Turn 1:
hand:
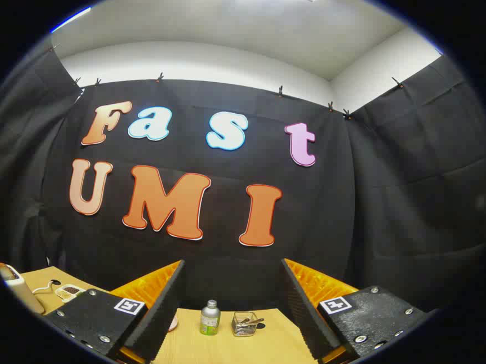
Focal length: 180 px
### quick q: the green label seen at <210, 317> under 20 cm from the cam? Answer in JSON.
{"result": false}

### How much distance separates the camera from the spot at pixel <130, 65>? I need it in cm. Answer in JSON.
{"result_cm": 123.1}

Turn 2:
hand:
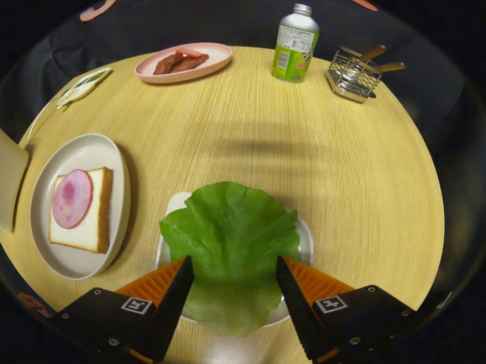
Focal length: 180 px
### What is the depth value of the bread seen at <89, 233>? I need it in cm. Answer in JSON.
{"result_cm": 13.8}

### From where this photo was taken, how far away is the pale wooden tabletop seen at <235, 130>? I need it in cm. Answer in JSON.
{"result_cm": 21.6}

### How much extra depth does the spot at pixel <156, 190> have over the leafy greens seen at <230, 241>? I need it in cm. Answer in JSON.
{"result_cm": 4.7}

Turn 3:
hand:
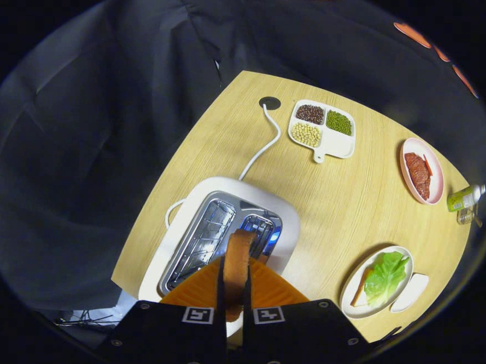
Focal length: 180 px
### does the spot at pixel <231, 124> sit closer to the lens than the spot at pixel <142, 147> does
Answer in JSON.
{"result": true}

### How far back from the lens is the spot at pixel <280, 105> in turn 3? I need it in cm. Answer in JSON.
{"result_cm": 43.6}

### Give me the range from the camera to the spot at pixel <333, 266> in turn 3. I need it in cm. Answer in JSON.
{"result_cm": 28.3}

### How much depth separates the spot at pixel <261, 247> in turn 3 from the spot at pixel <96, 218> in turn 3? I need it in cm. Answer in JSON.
{"result_cm": 40.7}

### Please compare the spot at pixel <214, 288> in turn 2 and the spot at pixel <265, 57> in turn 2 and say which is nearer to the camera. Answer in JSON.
{"result": "spot at pixel <214, 288> in turn 2"}

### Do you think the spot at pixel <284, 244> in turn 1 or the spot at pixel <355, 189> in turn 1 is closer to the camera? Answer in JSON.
{"result": "spot at pixel <284, 244> in turn 1"}

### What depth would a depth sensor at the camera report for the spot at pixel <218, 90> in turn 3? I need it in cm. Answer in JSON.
{"result_cm": 77.8}

